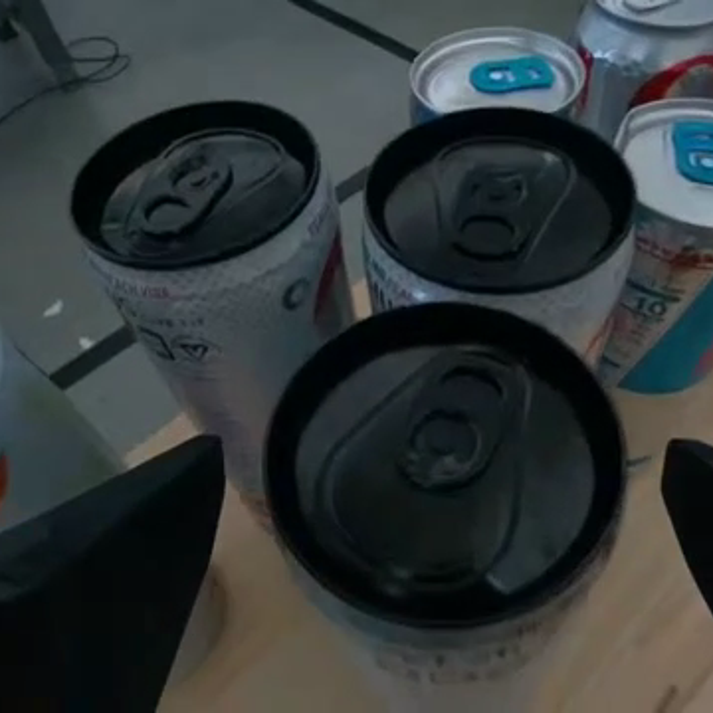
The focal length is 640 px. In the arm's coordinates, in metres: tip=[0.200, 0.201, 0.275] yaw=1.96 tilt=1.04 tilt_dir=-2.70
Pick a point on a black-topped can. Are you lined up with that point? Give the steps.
Black-topped can: pixel (442, 466)
Going straight down, the gripper lands at: (461, 474)
Error right in the image ~ -0.003 m
Error up in the image ~ -0.006 m
Image right, in the arm's axes = (cos(yaw), sin(yaw)) = (cos(1.96), sin(1.96)) = (-0.379, 0.925)
Image up, in the arm's axes = (-sin(yaw), cos(yaw)) = (-0.925, -0.379)
Move = error right * image right + error up * image up = -0.003 * (-0.379, 0.925) + (-0.006) * (-0.925, -0.379) = (0.007, -0.001) m
New position = tip + move = (0.200, 0.201) + (0.007, -0.001) = (0.207, 0.200) m
Length of the move = sqrt(0.007**2 + (-0.001)**2) = 0.007 m
Lined up (within 0.02 m)? 0.007 < 0.02, so yes
